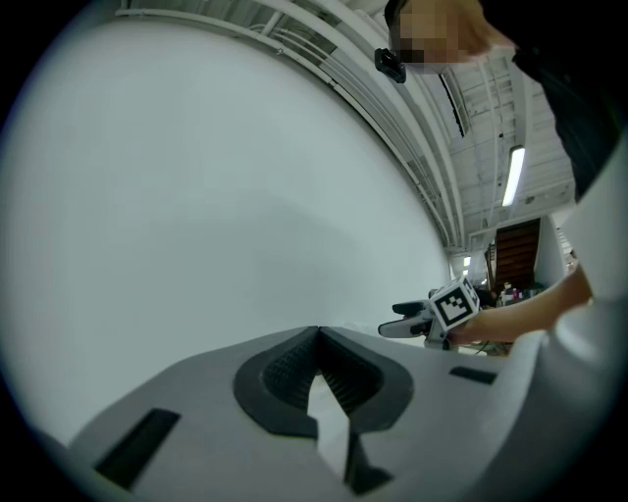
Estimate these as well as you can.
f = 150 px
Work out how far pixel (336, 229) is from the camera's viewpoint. 0.463m
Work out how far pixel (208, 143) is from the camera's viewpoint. 0.256m
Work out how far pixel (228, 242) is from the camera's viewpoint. 0.257m
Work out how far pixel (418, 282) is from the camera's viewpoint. 0.960m
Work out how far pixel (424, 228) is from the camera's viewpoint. 1.489m
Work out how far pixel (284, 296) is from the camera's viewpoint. 0.307m
